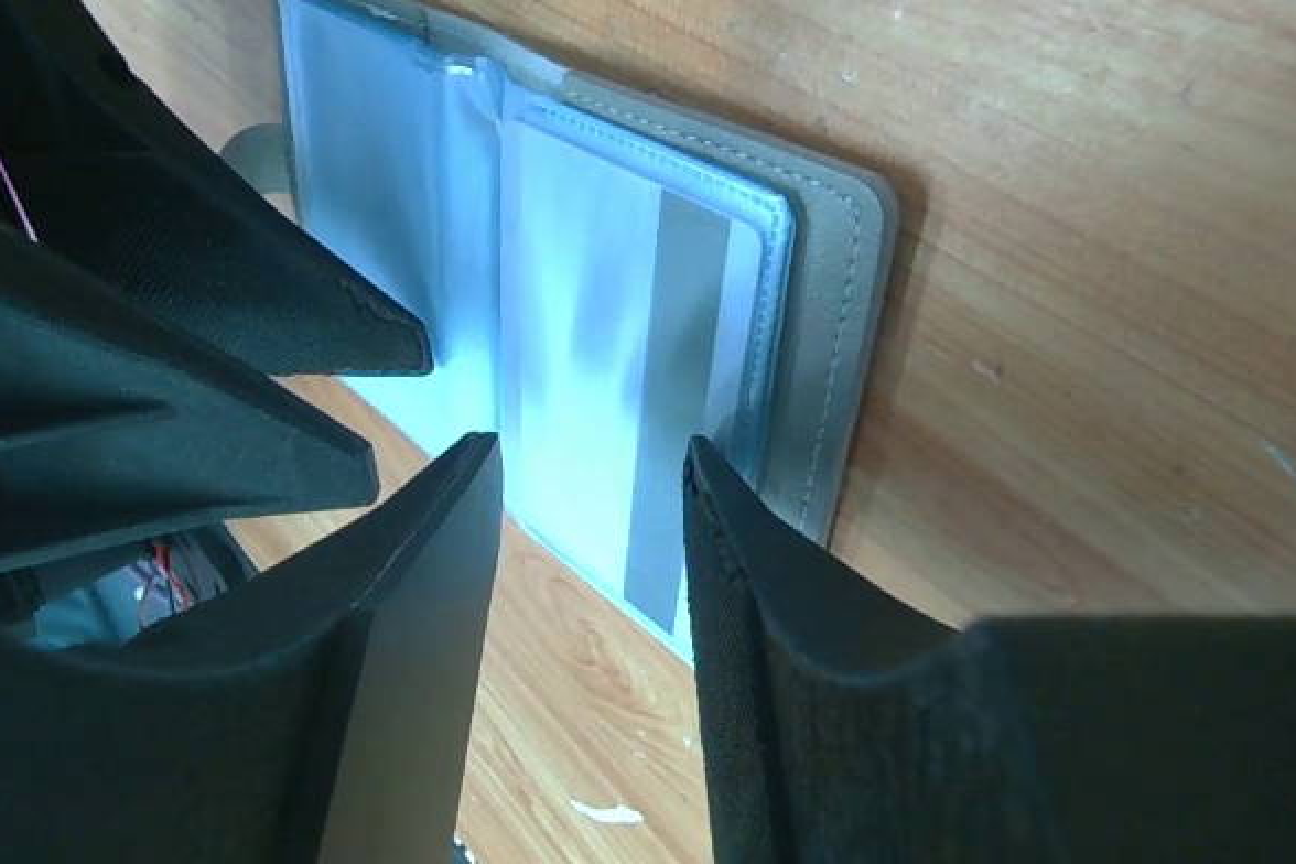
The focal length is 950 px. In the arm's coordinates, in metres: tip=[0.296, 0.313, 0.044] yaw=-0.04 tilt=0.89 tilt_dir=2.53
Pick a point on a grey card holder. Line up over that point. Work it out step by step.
Grey card holder: pixel (633, 256)
Where the gripper would land: (657, 417)
Offset right in the picture ≈ -0.005 m
Offset up in the picture ≈ 0.028 m
Picture right, in the arm's axes = (cos(yaw), sin(yaw)) = (cos(-0.04), sin(-0.04)) = (0.999, -0.040)
Picture up, in the arm's axes = (-sin(yaw), cos(yaw)) = (0.040, 0.999)
Move = offset right × picture right + offset up × picture up = -0.005 × (0.999, -0.040) + 0.028 × (0.040, 0.999) = (-0.004, 0.028) m
Goal = tip + move = (0.296, 0.313) + (-0.004, 0.028) = (0.292, 0.341) m
Distance to move = √((-0.004)² + 0.028²) = 0.028 m
Lined up already (within 0.02 m)? 0.028 ≥ 0.02, so no
